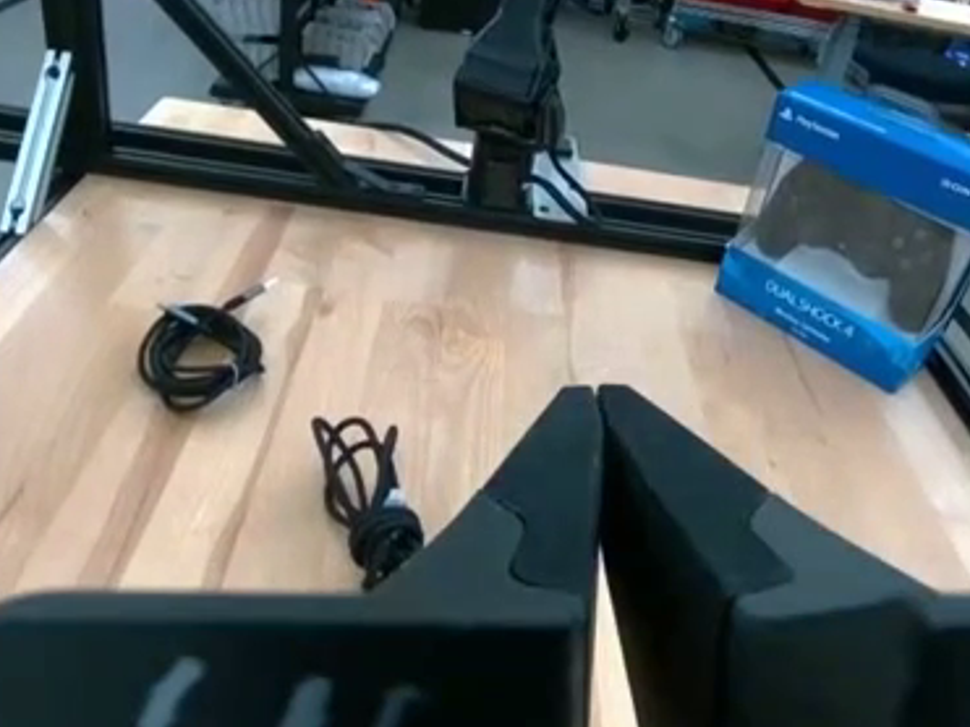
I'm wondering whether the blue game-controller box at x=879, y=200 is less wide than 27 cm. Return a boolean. true
